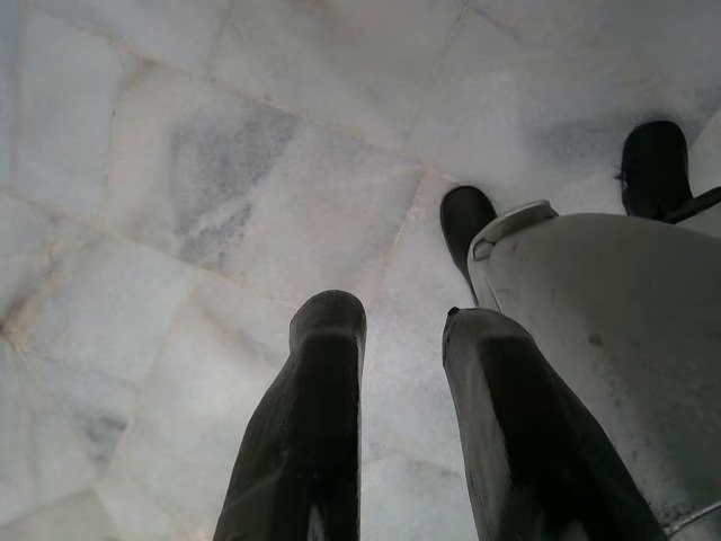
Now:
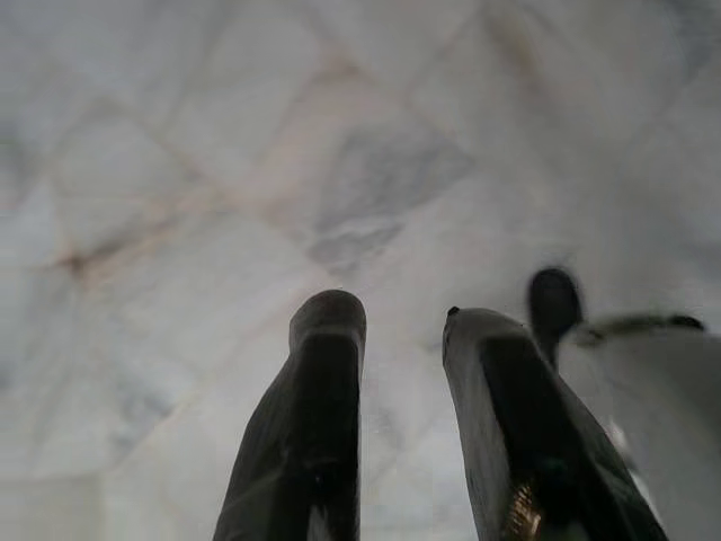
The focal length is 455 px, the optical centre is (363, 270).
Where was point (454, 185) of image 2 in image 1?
[286, 147]
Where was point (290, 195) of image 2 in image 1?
[143, 207]
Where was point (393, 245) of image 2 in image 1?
[251, 224]
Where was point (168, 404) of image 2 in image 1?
[121, 418]
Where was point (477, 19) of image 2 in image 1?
out of view
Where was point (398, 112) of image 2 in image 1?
[208, 91]
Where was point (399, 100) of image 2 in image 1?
[205, 79]
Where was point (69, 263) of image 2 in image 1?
out of view
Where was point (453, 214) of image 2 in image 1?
[295, 177]
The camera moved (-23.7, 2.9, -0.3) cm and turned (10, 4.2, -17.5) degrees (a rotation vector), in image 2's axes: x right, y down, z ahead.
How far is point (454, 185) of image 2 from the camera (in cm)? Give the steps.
Same point in image 1: (286, 147)
Lens distortion: small
With the camera's turn undone = (286, 147) rotated by (-10, -4.2, 17.5) degrees = (283, 205)
Disparity in x = 283 − 454 = -171 px
Pixels from centre = 283 − 363 = -80 px
Depth = (focal length × move right − pixels from centre × move ahead) / disparity = (455 × (-23.7) − (-80) × (-0.3)) / (-171) = (-10783.5 − 24) / (-171) = -10807.5 / (-171) = 63.2 cm
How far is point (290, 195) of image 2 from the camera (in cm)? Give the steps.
Same point in image 1: (143, 207)
Lens distortion: small
With the camera's turn undone = (143, 207) rotated by (-10, -4.2, 17.5) degrees = (124, 216)
Disparity in x = 124 − 290 = -166 px
Pixels from centre = 124 − 363 = -239 px
Depth = (focal length × move right − pixels from centre × move ahead) / disparity = (455 × (-23.7) − (-239) × (-0.3)) / (-166) = (-10783.5 − 71.7) / (-166) = -10855.2 / (-166) = 65.4 cm
